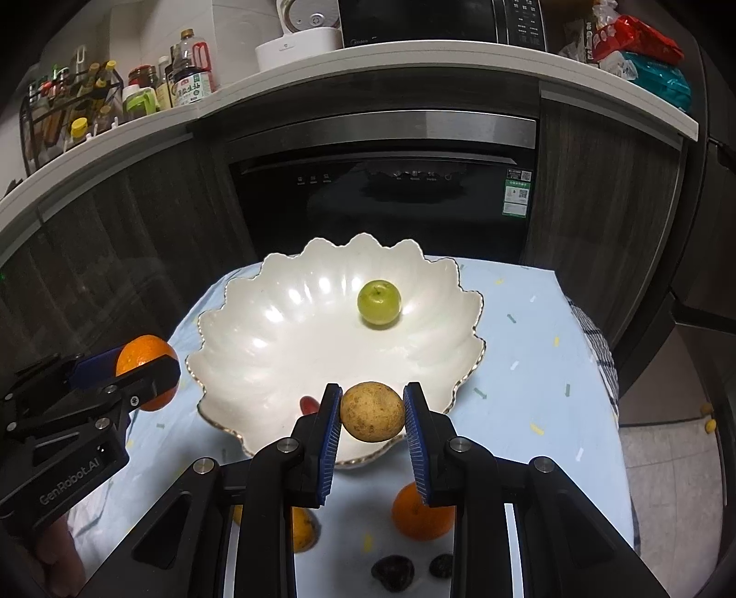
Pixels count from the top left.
Operator: Tell me how wide the green fruit near (x=378, y=302) is. [inches]
Robot: approximately 1.9 inches
Operator: Which has more distance from the camera: the brownish-yellow round fruit near (x=373, y=414) or the light blue cloth near (x=529, y=359)?
Robot: the light blue cloth
Operator: The yellow-orange fruit near (x=304, y=529) or the green fruit near (x=378, y=302): which one is farther away from the camera?
Robot: the green fruit
